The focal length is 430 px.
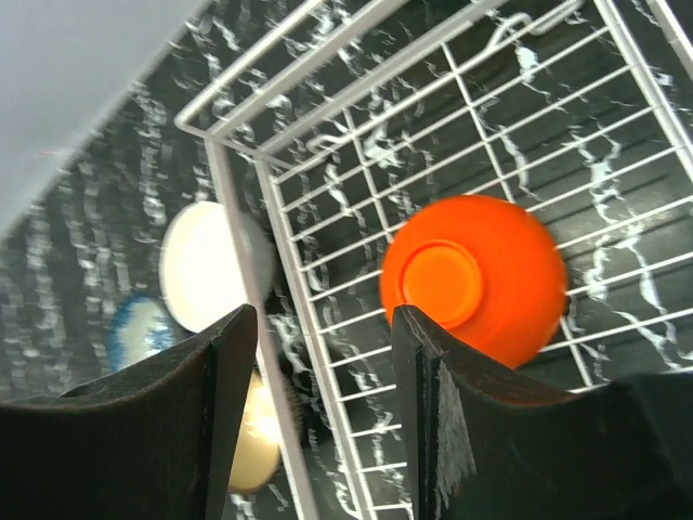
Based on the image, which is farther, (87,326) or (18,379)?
(18,379)

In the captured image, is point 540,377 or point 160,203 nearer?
point 540,377

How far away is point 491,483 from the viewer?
6.5 cm

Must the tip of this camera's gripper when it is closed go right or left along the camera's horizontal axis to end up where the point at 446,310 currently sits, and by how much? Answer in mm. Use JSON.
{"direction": "right", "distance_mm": 59}

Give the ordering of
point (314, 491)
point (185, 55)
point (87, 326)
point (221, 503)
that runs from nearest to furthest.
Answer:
point (221, 503) → point (314, 491) → point (185, 55) → point (87, 326)

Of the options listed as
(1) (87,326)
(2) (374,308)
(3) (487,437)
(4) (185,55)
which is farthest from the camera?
(1) (87,326)

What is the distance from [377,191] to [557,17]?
0.175 meters

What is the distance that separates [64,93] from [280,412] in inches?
21.48

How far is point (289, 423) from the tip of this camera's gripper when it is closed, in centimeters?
14.4

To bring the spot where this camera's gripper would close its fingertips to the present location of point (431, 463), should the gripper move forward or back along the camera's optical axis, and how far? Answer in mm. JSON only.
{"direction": "back", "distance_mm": 52}

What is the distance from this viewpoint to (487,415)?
0.204 feet

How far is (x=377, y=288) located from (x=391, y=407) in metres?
0.097

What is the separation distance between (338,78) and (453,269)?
247mm

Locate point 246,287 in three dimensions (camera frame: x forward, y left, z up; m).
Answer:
(0.290, 0.069, -0.016)

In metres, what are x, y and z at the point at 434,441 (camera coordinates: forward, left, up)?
(0.094, -0.019, -0.039)

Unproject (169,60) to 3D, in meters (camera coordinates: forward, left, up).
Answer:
(0.525, 0.221, 0.253)

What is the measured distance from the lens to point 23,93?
1.767ft

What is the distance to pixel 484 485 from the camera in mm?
68

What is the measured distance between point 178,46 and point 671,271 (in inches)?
21.70

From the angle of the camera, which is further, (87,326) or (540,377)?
(87,326)

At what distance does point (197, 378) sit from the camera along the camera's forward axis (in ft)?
0.292

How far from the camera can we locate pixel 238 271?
290mm

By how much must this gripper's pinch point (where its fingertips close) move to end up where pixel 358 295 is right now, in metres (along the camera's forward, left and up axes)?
(0.216, -0.018, -0.010)

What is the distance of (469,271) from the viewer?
21.5 cm

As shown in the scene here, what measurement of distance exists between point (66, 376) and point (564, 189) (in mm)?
696

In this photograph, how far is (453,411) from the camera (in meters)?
0.080

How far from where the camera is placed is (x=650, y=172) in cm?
25.8
